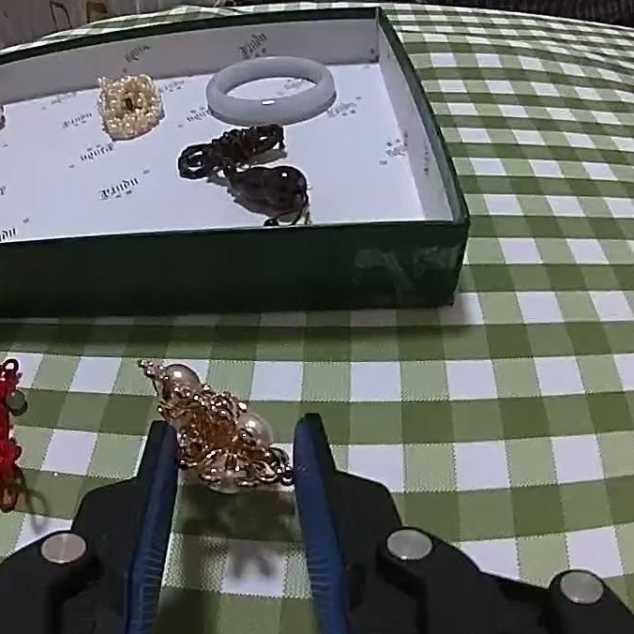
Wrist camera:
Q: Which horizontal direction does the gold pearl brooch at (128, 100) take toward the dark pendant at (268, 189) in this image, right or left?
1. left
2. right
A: 2.
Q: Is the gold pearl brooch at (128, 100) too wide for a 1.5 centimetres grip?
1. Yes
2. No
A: 1.
